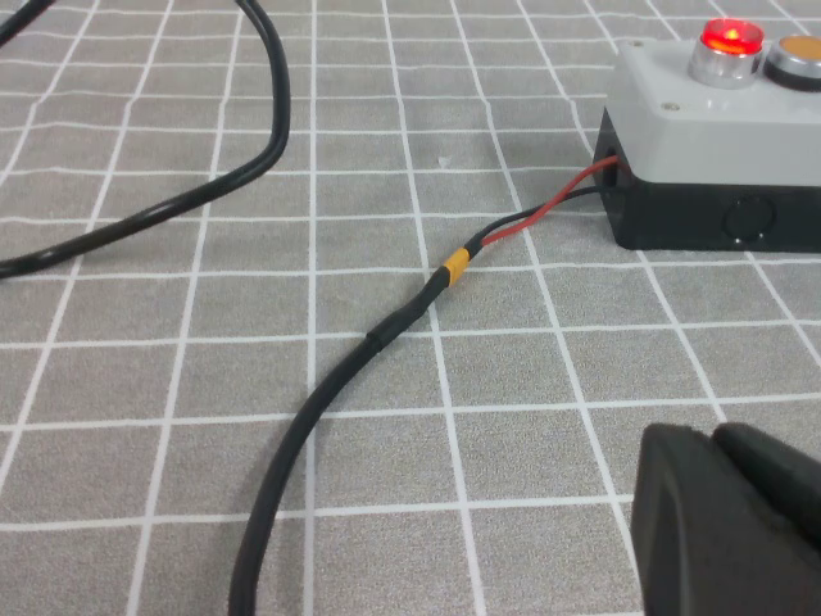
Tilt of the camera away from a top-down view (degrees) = 48
